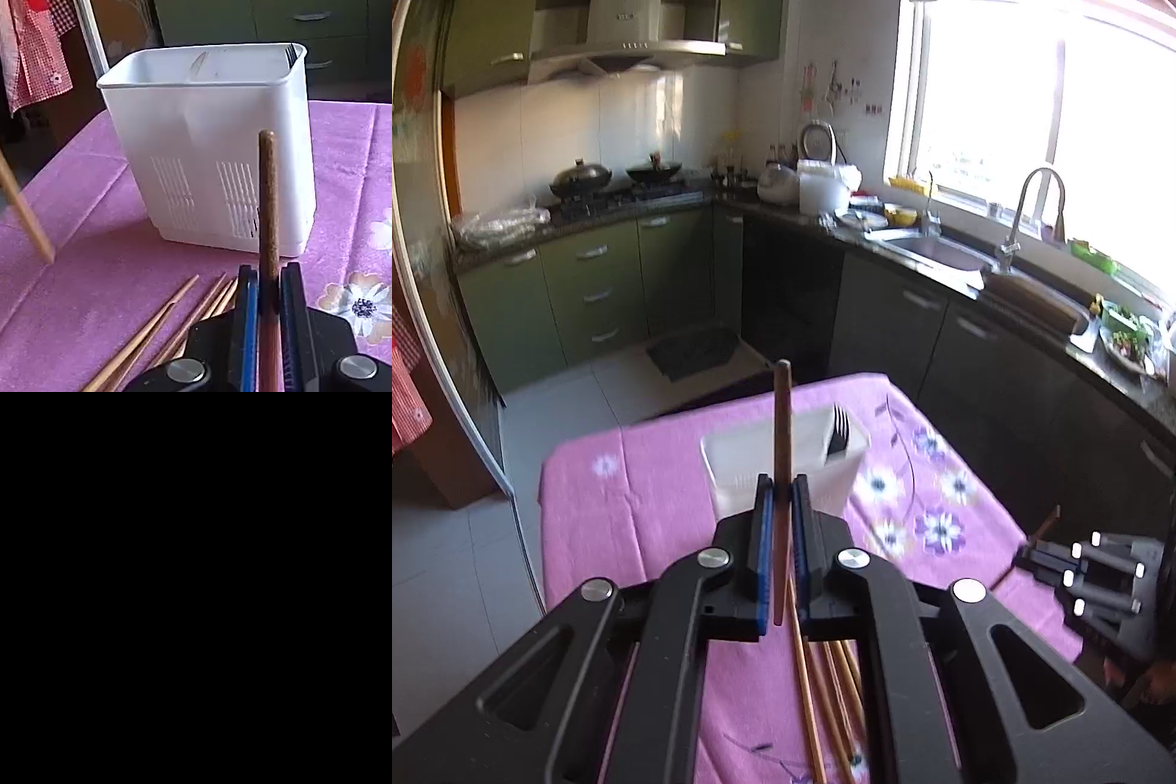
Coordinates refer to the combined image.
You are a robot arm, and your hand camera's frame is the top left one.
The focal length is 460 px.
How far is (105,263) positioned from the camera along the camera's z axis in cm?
40.5

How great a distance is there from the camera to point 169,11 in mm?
1800

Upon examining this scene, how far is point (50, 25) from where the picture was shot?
1260 mm

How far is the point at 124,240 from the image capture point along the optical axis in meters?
0.423

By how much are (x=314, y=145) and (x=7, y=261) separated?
34.6 cm

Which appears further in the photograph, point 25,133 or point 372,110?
point 25,133

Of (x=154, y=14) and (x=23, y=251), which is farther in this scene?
(x=154, y=14)

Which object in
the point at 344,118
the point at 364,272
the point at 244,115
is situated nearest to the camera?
the point at 244,115

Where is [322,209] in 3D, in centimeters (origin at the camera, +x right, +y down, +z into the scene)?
(11.1, 1.3, 39.2)

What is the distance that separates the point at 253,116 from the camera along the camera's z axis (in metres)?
0.277

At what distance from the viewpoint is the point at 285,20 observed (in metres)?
1.738

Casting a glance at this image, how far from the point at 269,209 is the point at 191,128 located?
0.625 feet

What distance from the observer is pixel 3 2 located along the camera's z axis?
1184 millimetres

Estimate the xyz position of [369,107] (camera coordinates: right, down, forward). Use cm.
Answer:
(20.5, -10.5, 50.6)

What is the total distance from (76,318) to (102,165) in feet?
0.728

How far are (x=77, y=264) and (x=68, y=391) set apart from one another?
0.438 ft

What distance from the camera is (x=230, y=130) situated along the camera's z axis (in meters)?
0.292
